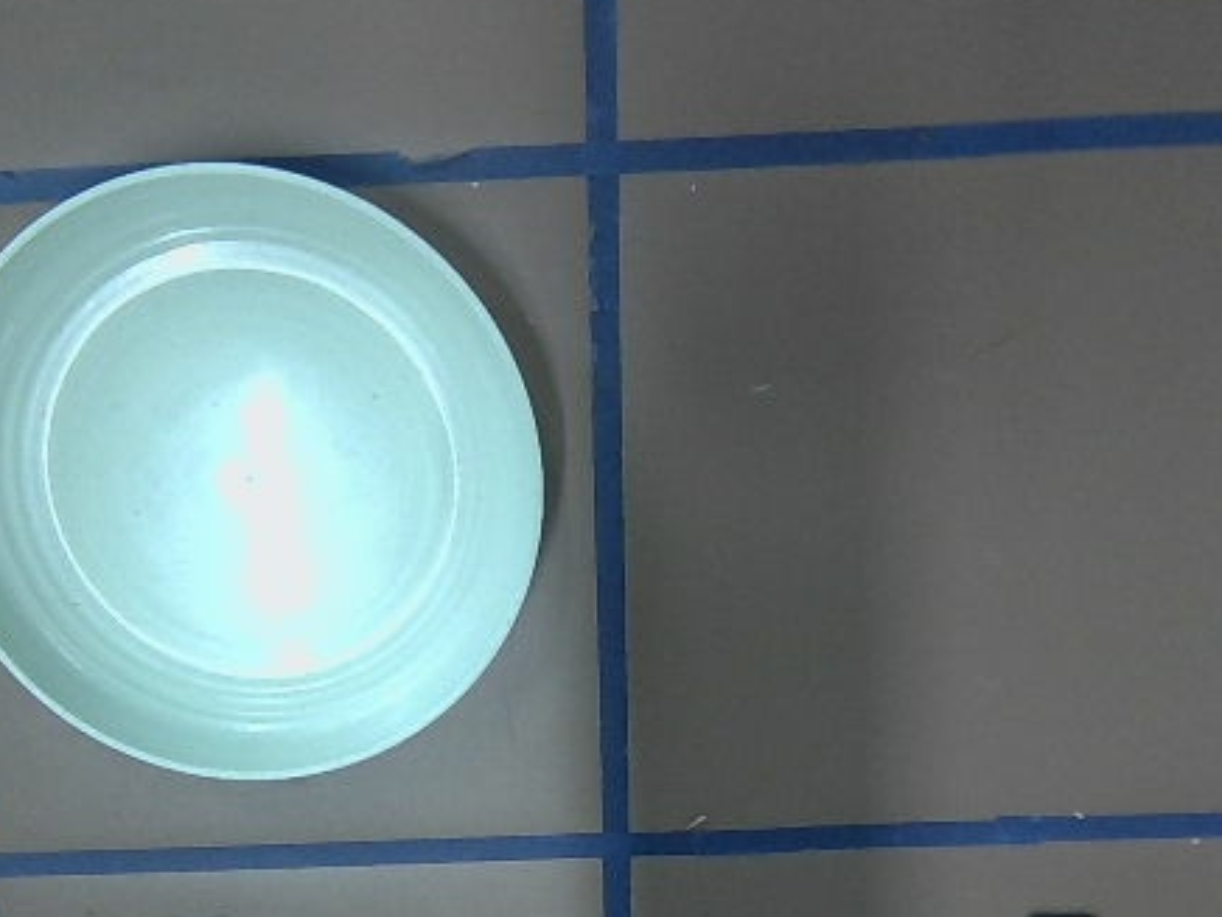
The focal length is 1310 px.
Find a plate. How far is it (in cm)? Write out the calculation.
Location: (231, 441)
Edges: (8, 246), (458, 696)
Span in pixels = √((458 − 8)² + (696 − 246)²) = 636 px
True span ≈ 19.7 cm
Distance from the camera = focal length × true span / span in pixels = 1310 × 19.7 / 636 = 40.6 cm
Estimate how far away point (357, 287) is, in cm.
41.3
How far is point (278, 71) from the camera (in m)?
0.40
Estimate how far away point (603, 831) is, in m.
0.48
